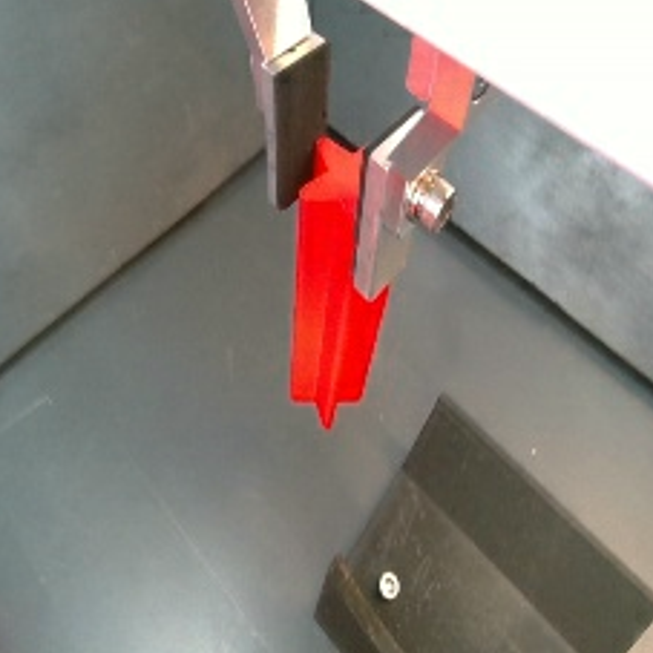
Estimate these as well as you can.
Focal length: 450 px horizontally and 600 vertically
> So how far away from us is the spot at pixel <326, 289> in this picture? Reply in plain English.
The spot at pixel <326, 289> has a depth from the camera of 164mm.
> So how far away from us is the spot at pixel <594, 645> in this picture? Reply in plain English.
The spot at pixel <594, 645> has a depth from the camera of 225mm.
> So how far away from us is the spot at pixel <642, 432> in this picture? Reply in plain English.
The spot at pixel <642, 432> has a depth from the camera of 294mm.
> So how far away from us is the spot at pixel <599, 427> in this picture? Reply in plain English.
The spot at pixel <599, 427> has a depth from the camera of 293mm.
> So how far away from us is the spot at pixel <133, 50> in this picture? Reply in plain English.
The spot at pixel <133, 50> has a depth from the camera of 299mm.
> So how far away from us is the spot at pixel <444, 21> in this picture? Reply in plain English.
The spot at pixel <444, 21> has a depth from the camera of 74mm.
